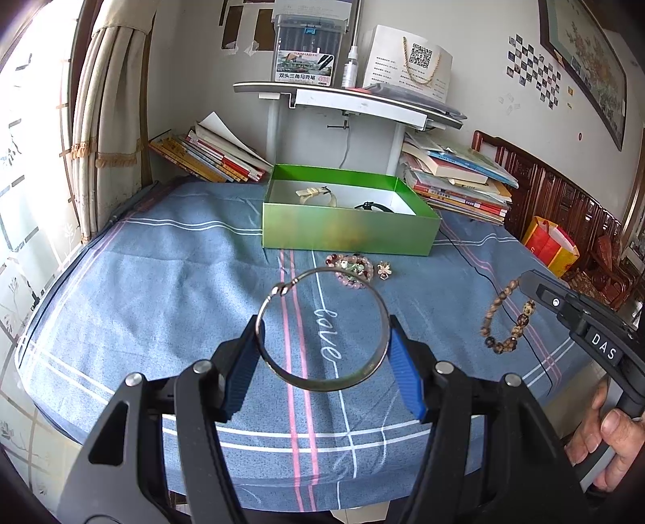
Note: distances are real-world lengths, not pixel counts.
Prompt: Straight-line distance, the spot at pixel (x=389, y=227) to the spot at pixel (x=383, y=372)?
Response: I get 21.3 cm.

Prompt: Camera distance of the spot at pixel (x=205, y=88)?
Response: The depth is 51.8 cm.

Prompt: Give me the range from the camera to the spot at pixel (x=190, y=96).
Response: I'd estimate 52.0 cm.

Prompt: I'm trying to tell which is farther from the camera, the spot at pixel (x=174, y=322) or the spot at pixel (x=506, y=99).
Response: My answer is the spot at pixel (x=506, y=99).

